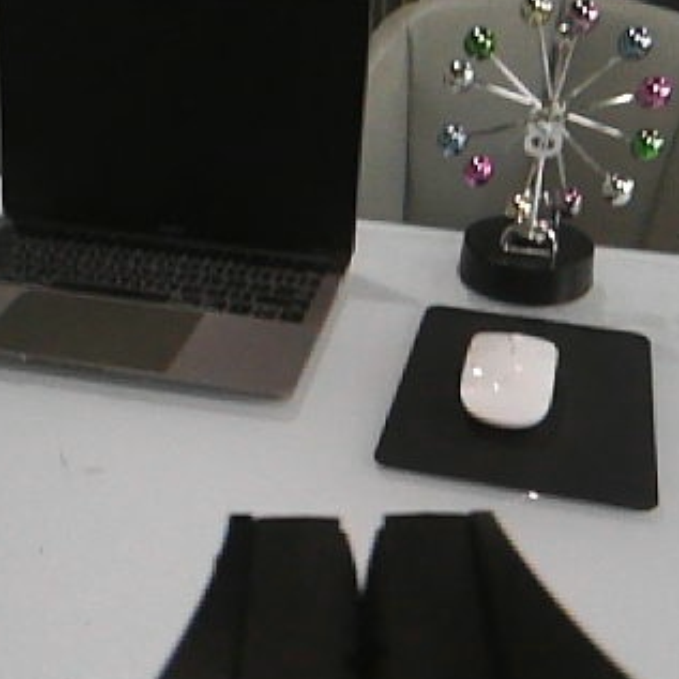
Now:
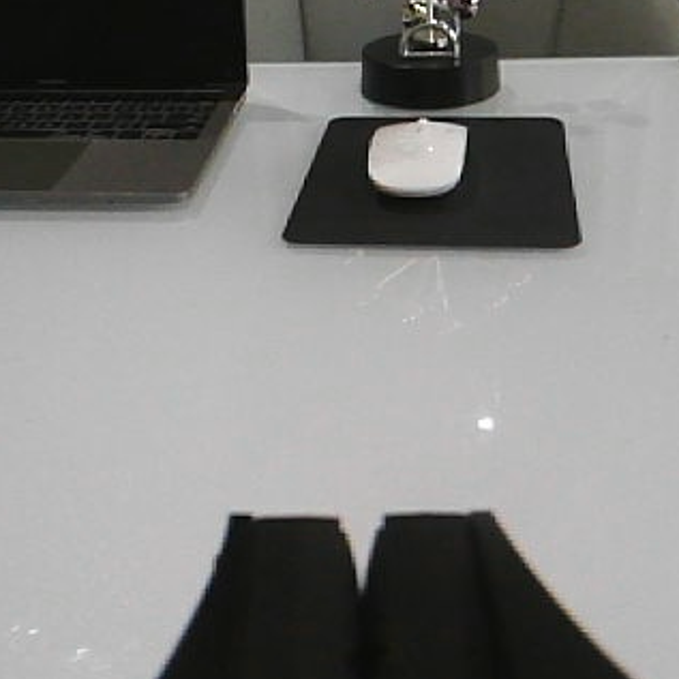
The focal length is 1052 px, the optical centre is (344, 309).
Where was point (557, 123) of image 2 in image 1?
[645, 342]
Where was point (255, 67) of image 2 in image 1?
[362, 228]
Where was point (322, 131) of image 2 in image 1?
[419, 321]
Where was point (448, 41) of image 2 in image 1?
[547, 239]
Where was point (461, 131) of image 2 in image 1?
[552, 353]
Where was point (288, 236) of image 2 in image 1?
[380, 456]
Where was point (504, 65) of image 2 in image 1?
[598, 257]
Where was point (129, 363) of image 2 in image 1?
hidden
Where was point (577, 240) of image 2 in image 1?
[654, 503]
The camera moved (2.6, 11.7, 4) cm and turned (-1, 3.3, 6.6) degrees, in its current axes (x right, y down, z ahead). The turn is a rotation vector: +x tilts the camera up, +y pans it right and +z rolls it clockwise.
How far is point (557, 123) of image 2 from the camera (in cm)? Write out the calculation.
In image 1: (645, 342)
Lens distortion: small
Corrected for the turn = (645, 342) rotated by (1, -3.3, -6.6) degrees = (581, 292)
Disparity in y = 292 - 123 = 169 px
Pixels from centre = 292 - 309 = -17 px
Depth = (focal length * move down - pixels from centre * move ahead) / disparity = (1052 * 11.7 - (-17) * 4) / 169 = (12308.4 - (-68)) / 169 = 12376.4 / 169 = 73.2 cm
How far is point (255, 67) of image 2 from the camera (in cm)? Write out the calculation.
In image 1: (362, 228)
Lens distortion: small
Corrected for the turn = (362, 228) rotated by (1, -3.3, -6.6) degrees = (291, 211)
Disparity in y = 211 - 67 = 144 px
Pixels from centre = 211 - 309 = -98 px
Depth = (focal length * move down - pixels from centre * move ahead) / disparity = (1052 * 11.7 - (-98) * 4) / 144 = (12308.4 - (-392)) / 144 = 12700.4 / 144 = 88.2 cm
